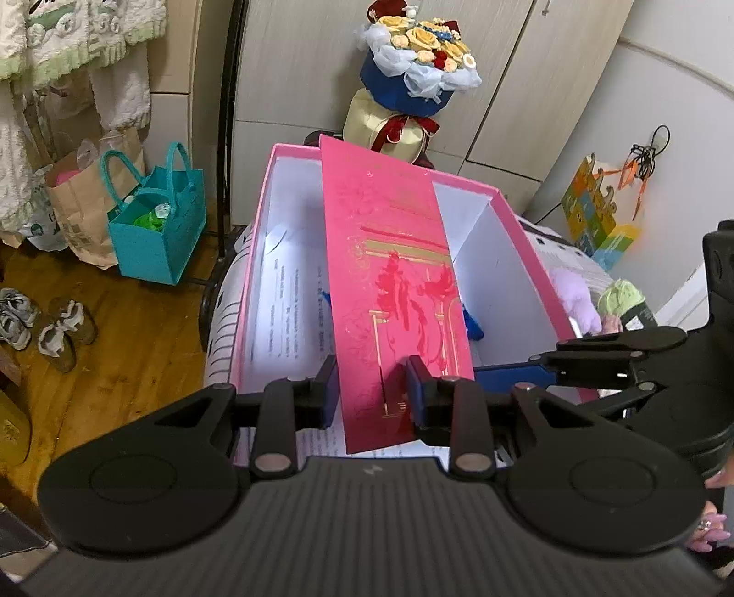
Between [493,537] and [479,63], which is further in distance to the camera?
[479,63]

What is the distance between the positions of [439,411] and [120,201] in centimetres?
94.2

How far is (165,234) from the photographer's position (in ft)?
2.257

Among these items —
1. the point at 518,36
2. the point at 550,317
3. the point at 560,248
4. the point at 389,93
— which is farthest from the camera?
the point at 518,36

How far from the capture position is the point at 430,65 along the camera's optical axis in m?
0.534

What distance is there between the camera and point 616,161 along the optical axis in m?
0.778

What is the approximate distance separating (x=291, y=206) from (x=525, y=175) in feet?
3.421

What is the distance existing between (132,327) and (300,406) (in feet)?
3.410

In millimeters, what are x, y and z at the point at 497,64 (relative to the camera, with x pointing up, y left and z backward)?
(608, -352, -764)

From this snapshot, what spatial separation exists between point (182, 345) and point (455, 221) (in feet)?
2.873

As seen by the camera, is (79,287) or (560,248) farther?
(79,287)

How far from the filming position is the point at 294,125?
2.805 ft

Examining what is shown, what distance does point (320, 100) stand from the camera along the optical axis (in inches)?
31.87

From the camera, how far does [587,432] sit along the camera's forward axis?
2.41 inches

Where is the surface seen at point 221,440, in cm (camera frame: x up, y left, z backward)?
(-3.8, 3.6, -7.2)

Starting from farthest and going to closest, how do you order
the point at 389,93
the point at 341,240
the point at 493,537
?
the point at 389,93 > the point at 341,240 > the point at 493,537

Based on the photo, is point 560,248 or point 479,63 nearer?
point 560,248

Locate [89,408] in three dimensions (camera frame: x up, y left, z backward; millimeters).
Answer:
(-345, 771, -653)

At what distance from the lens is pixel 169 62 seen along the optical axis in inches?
28.18

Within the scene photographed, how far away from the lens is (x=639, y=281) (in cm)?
68.1

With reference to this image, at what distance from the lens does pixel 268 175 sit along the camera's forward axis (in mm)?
224

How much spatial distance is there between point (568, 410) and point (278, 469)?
0.241 feet

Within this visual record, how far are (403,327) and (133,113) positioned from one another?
3.442 ft
